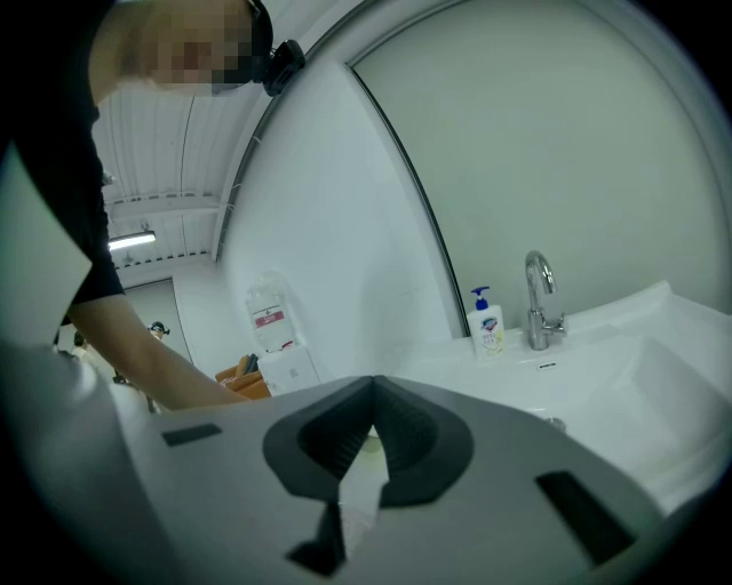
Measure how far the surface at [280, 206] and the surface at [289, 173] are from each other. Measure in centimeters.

23.4 cm

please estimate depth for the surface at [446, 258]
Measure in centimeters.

64.5 cm

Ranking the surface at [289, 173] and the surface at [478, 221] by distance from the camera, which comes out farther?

The surface at [289, 173]

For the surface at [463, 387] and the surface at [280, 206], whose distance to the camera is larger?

The surface at [280, 206]

